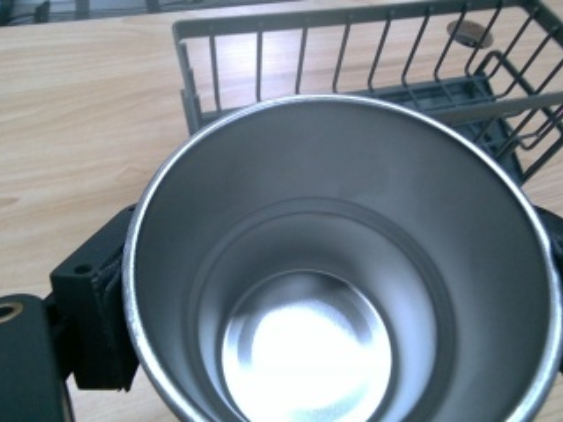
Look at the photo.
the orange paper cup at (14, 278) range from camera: not in view
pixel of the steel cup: (340, 291)
